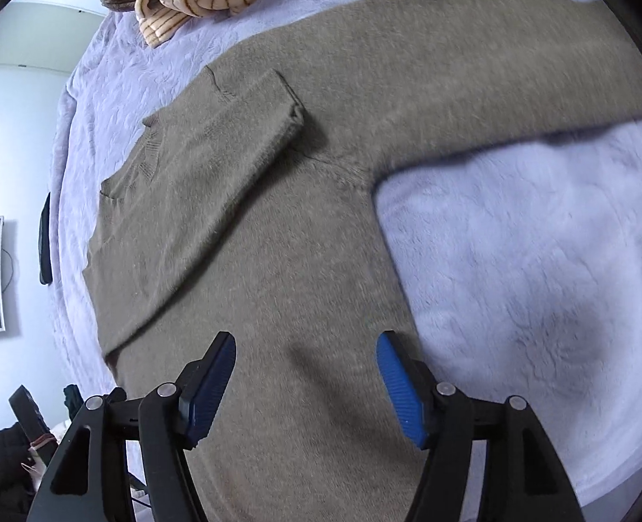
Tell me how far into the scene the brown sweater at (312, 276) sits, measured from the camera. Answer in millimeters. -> around 139 millimeters
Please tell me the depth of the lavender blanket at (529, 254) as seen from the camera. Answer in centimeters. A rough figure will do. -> around 9 centimeters
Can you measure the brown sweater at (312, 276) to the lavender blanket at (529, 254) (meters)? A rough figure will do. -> around 0.11 meters
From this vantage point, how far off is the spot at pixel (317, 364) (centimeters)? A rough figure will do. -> around 14 centimeters
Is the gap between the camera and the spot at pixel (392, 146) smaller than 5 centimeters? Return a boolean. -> false
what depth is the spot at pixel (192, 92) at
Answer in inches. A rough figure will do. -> around 8 inches
